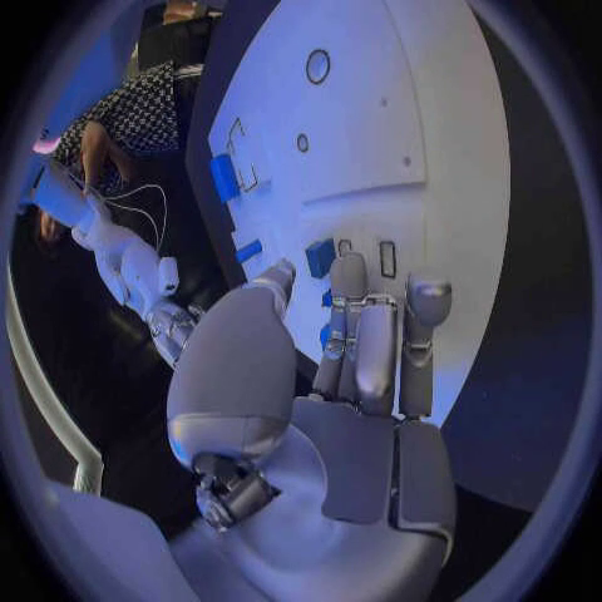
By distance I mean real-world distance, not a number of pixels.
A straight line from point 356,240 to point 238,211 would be 22 cm long.
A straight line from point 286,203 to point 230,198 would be 12 cm long.
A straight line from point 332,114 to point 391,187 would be 6 cm long.
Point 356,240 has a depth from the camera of 13 cm.
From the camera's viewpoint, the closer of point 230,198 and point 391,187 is point 391,187.
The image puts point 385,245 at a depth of 11 cm.
